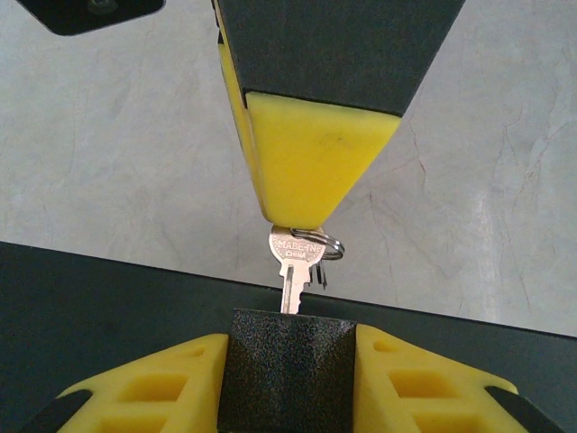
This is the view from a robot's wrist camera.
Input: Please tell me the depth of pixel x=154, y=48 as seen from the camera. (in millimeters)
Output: 351 mm from the camera.
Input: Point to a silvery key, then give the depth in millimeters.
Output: x=294, y=257, 99 mm
